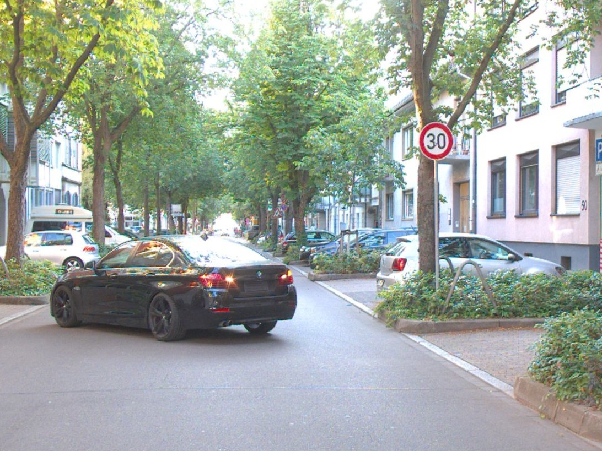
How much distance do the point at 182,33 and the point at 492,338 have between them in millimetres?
21731

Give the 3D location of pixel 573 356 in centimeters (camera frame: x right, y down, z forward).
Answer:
(232, 107, 749)

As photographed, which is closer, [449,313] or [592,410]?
[592,410]

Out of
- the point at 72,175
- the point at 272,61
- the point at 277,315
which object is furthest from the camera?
the point at 72,175

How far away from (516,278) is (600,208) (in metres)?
7.94

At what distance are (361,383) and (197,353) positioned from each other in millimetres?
2904

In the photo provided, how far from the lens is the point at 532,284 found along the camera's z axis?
14.8 meters

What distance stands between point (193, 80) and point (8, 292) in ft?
61.9

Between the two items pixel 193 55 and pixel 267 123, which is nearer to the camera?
pixel 193 55

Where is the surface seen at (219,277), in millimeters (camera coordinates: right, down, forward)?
(-1089, 672, 12046)

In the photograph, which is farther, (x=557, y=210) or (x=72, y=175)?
(x=72, y=175)

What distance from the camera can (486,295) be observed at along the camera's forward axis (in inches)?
574

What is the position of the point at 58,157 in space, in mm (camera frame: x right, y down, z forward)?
(-15403, -4146, 57573)

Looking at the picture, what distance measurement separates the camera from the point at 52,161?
55097 millimetres

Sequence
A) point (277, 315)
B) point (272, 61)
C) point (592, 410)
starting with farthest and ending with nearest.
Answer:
point (272, 61), point (277, 315), point (592, 410)

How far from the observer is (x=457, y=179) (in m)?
36.7

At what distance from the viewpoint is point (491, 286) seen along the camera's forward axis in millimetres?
14742

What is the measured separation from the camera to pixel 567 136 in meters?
24.5

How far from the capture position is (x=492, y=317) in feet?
46.2

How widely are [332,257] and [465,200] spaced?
8923 millimetres

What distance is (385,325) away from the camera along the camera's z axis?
15.0m

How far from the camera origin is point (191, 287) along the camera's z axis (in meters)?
12.1

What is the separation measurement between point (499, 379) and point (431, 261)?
5.93 m
